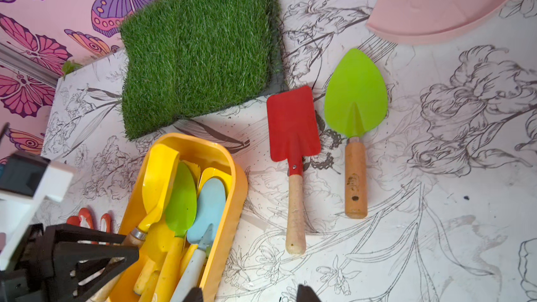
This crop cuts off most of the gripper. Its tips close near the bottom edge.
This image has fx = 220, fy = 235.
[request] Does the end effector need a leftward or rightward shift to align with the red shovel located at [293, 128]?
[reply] Right
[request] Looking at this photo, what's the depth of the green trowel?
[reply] 27.0 centimeters
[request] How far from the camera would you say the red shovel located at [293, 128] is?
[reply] 29.3 centimeters
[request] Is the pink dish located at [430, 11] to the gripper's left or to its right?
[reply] Right
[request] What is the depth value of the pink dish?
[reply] 25.8 centimeters
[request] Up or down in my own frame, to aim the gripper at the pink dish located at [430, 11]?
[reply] Up
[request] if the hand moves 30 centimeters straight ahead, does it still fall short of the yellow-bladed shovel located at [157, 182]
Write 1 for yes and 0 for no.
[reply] 0
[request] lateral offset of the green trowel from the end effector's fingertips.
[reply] 12.9 centimeters right
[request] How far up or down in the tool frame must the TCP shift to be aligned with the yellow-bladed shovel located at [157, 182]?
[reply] 4.6 centimeters down
